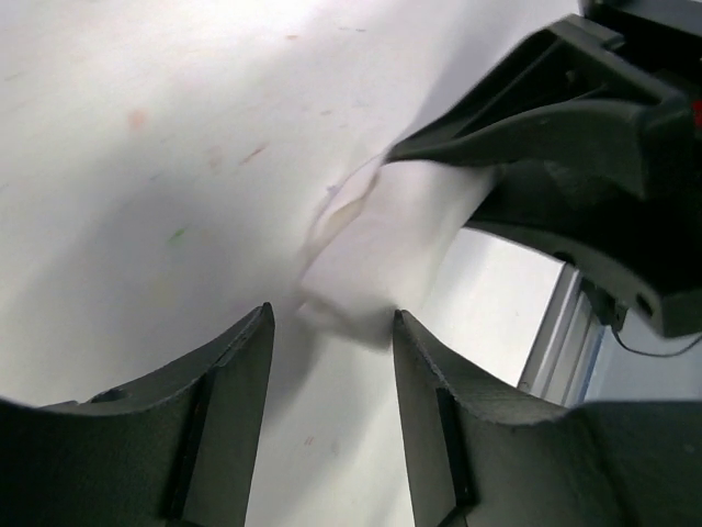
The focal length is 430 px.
Out of the spot at pixel (129, 250) and the spot at pixel (361, 412), closest to the camera is the spot at pixel (129, 250).
From the lens, the spot at pixel (260, 48) is about 0.16 meters away.
Going straight from the spot at pixel (670, 462) to the spot at pixel (361, 412) covers 0.17 meters.
The nearer to the camera, of the spot at pixel (154, 169) and the spot at pixel (403, 483), is the spot at pixel (154, 169).
